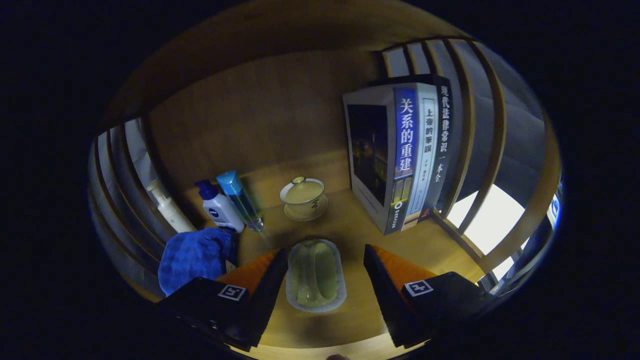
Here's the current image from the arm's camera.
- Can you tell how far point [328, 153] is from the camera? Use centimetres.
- Depth: 33.7 centimeters.
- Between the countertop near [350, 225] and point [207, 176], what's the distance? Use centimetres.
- Best guess: 32.1 centimeters.
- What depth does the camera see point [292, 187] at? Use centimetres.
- It's 30.8 centimeters away.
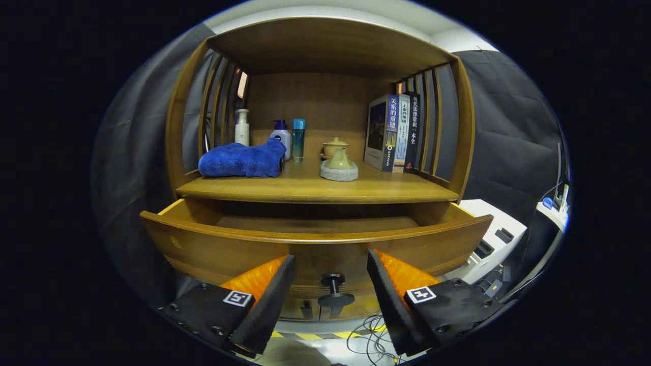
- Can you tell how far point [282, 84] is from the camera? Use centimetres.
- Depth: 45.2 centimeters.
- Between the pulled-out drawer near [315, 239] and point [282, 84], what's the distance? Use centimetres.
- Best guess: 58.7 centimeters.
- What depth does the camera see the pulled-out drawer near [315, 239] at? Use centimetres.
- It's 14.1 centimeters away.
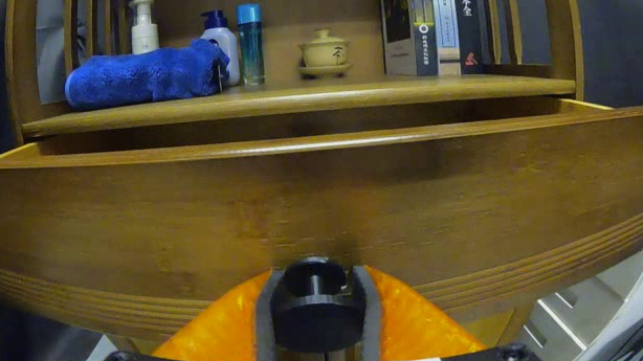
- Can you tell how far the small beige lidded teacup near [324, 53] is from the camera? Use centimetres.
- Depth: 49.3 centimeters.
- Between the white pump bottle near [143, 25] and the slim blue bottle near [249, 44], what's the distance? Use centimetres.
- Best guess: 18.2 centimeters.
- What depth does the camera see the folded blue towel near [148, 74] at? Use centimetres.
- It's 29.4 centimeters away.
